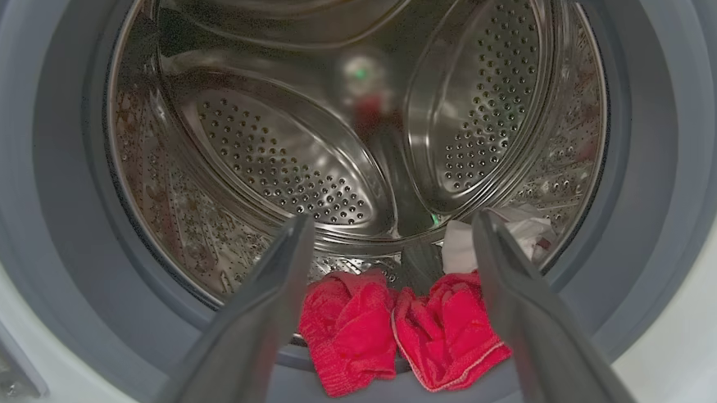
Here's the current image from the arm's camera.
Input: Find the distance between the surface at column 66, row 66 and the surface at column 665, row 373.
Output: approximately 0.343 m
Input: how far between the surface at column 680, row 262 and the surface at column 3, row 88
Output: approximately 0.298 m
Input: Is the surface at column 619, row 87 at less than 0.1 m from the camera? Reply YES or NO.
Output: NO
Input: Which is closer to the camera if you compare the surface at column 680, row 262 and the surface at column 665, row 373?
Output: the surface at column 680, row 262
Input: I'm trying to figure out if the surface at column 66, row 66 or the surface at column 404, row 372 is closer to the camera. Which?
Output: the surface at column 66, row 66
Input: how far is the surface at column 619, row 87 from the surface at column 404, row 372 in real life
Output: approximately 0.231 m
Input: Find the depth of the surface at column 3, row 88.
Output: approximately 0.146 m
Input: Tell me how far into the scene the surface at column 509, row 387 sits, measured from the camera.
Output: approximately 0.250 m
